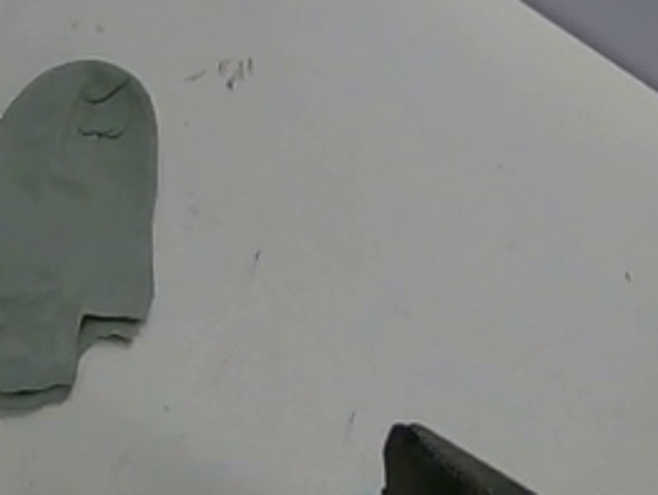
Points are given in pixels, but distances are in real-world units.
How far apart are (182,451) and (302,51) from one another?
0.770 ft

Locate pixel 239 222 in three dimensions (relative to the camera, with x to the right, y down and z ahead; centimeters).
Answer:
(-4.3, -1.2, 46.9)

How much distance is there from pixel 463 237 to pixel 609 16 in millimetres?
189

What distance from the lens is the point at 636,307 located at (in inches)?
22.41

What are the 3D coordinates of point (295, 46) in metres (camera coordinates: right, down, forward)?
(-0.020, -0.106, 0.535)

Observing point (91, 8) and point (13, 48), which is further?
point (91, 8)

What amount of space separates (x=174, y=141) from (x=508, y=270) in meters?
0.19

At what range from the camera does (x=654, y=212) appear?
610 millimetres

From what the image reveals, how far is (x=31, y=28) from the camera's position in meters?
0.46

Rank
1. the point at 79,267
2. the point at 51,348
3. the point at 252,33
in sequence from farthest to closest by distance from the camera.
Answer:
1. the point at 252,33
2. the point at 79,267
3. the point at 51,348

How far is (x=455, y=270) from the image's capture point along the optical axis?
0.52m

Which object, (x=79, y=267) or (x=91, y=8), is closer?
(x=79, y=267)

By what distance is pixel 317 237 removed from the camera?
1.598ft

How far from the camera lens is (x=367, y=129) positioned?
1.750 ft

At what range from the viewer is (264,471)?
41.8 centimetres

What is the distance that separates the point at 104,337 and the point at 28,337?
0.129 feet

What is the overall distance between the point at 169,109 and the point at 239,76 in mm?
47

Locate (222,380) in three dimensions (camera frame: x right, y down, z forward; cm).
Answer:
(-4.7, 5.8, 42.7)

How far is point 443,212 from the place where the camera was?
0.53 metres

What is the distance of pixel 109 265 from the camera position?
1.359ft

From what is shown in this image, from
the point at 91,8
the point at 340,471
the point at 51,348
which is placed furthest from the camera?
the point at 91,8

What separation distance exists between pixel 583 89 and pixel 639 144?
4.6 centimetres

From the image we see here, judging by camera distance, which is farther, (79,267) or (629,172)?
(629,172)
